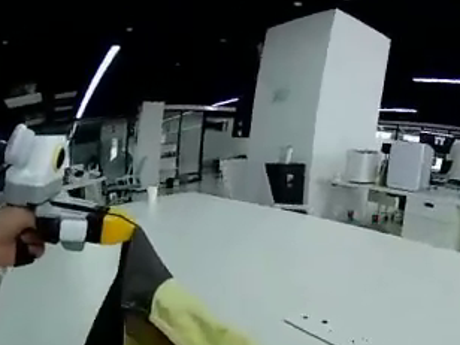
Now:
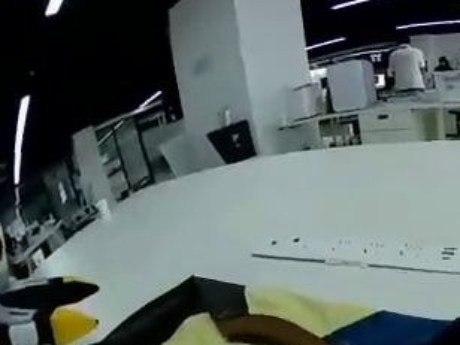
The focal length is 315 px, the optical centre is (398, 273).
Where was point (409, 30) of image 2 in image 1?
out of view
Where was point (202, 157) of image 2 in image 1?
[254, 184]
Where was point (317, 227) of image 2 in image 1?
[343, 313]
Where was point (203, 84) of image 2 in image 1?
[277, 113]
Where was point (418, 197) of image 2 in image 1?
[434, 312]
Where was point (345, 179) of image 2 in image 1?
[378, 272]
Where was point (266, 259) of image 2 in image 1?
[296, 329]
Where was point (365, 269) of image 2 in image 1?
out of view
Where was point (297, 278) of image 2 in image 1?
out of view
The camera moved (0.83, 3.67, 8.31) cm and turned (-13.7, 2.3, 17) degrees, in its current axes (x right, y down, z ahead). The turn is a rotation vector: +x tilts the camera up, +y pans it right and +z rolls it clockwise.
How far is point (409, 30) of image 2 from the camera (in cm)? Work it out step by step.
In image 1: out of view, so can't triangulate
Estimated depth ≈ 498.3 cm
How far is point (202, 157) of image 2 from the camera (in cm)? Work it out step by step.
In image 1: (254, 184)
Lens distortion: too large to triangulate
Estimated depth ≈ 156.9 cm
